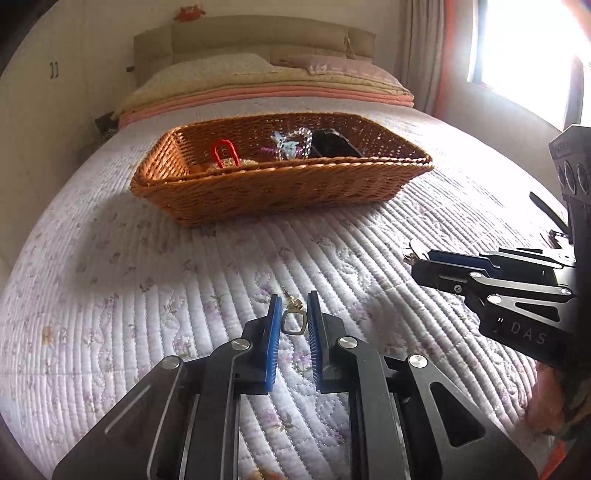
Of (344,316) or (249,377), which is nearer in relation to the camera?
(249,377)

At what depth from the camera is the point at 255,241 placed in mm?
186

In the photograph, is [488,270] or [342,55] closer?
[488,270]

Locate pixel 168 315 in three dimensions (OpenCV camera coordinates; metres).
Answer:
(-0.086, 0.049, 0.132)

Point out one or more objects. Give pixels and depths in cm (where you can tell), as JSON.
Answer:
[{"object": "small gold earring", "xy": [294, 322]}, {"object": "wicker basket", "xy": [281, 166], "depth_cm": 15.5}, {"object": "beaded string", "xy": [296, 142]}, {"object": "red clip", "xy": [222, 152]}]

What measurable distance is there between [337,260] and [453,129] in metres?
1.210

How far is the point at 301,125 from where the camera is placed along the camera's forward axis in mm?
296

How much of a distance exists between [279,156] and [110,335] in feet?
0.795

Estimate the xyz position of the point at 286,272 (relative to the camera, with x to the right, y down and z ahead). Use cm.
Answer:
(-0.6, 2.0, 16.4)

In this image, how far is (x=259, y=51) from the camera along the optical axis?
1.133 m

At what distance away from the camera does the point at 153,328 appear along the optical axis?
0.123m

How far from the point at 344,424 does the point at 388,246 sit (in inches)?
5.81

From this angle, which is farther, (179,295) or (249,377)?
(179,295)

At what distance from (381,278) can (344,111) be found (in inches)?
28.27

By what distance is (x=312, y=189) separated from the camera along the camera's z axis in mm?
190

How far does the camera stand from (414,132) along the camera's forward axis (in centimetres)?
57.1

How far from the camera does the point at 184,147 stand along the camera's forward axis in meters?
0.259

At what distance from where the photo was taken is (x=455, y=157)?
16.99 inches
